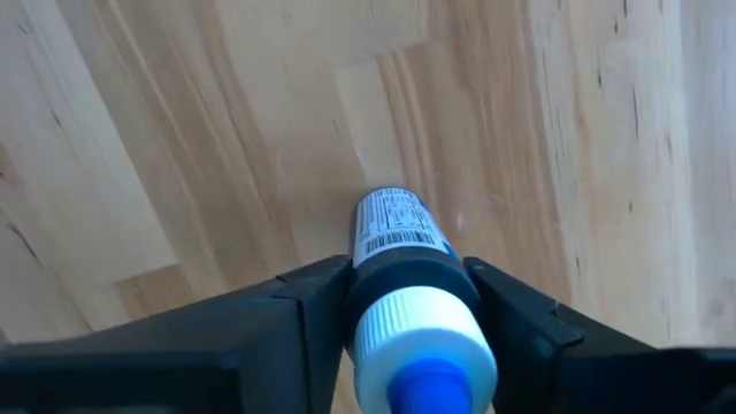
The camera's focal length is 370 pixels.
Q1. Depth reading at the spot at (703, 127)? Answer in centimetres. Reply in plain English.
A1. 15.5 centimetres from the camera.

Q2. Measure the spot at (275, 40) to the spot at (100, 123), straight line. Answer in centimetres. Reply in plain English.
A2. Approximately 7.7 centimetres.

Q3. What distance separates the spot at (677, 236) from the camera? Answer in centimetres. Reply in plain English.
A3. It's about 16.8 centimetres away.

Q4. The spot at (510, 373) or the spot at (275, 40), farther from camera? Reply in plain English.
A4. That would be the spot at (275, 40).

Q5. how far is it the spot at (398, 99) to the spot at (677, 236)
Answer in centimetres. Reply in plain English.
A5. It's about 14.2 centimetres.

